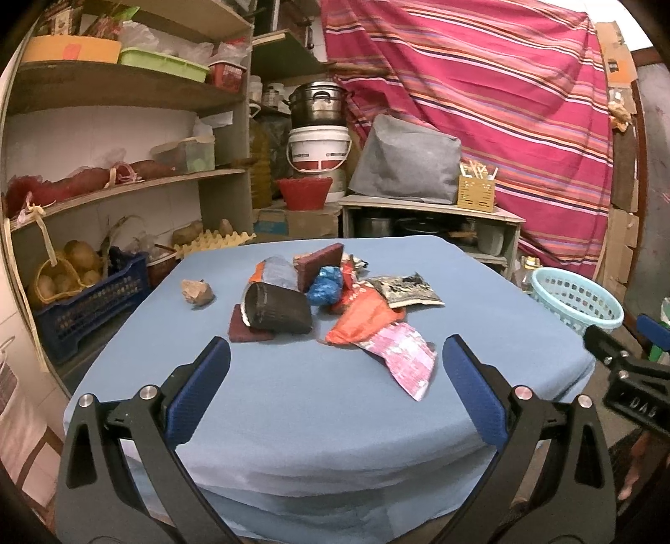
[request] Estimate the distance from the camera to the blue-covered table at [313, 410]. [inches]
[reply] 8.5
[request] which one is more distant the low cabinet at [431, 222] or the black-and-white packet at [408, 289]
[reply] low cabinet
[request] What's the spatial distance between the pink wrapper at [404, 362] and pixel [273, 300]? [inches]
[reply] 6.4
